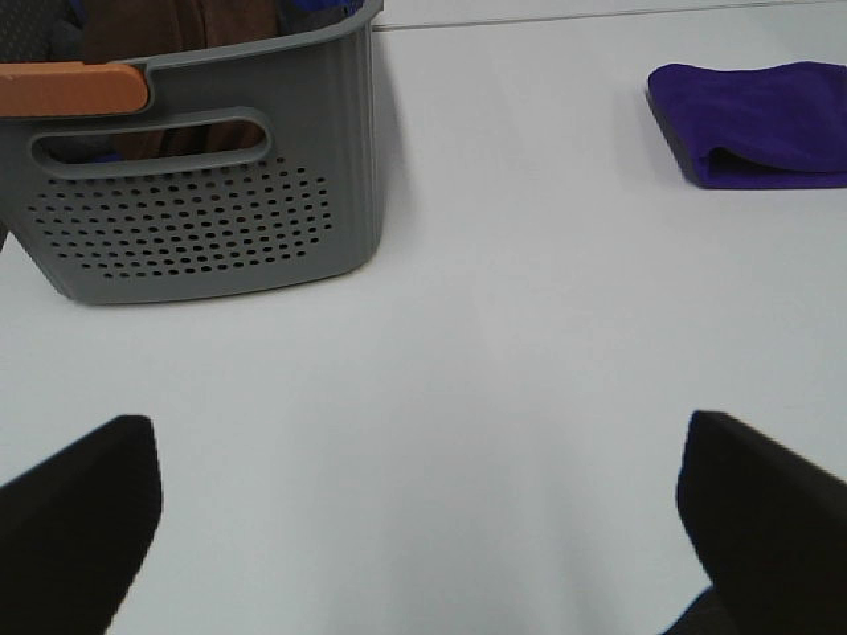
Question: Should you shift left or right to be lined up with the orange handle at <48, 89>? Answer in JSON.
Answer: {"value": "left"}

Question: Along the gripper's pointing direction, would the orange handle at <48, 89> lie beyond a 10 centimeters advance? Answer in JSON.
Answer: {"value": true}

